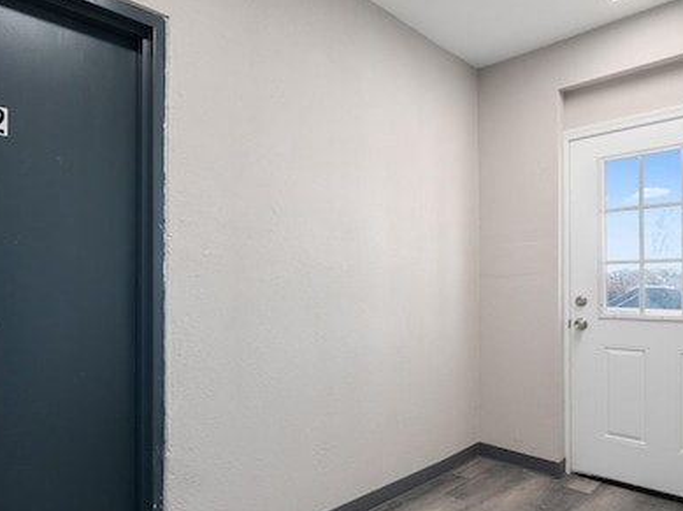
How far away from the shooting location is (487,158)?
3545 mm

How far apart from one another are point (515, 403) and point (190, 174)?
2.61 meters

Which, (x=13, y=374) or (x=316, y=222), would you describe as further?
(x=316, y=222)

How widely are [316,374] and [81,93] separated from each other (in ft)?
4.93

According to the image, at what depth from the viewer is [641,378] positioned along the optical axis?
2.90m

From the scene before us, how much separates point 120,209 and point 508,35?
2.61 metres

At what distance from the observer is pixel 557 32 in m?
3.16

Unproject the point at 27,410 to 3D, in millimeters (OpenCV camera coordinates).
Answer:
(-1015, 497, 1364)

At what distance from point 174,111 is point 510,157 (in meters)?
2.43

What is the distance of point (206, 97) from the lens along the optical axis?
184 centimetres

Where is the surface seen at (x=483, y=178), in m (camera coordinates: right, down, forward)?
(0.97, -0.52, 3.55)

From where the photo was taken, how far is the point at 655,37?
2.93 m

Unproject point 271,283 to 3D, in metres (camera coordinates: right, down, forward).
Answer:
(-0.32, 0.13, 2.02)

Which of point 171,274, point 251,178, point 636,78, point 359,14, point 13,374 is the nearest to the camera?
point 13,374

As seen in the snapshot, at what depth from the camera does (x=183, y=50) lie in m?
1.79

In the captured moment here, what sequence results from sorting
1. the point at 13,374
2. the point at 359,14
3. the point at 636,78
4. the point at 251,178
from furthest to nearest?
the point at 636,78 > the point at 359,14 > the point at 251,178 > the point at 13,374

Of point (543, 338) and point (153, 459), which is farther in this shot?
point (543, 338)

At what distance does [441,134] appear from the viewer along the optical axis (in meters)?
3.20

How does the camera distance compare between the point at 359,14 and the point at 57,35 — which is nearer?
the point at 57,35

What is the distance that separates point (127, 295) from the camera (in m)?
1.65

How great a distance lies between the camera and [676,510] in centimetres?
261

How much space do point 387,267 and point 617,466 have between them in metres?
1.84

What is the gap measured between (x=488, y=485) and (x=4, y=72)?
10.1 ft
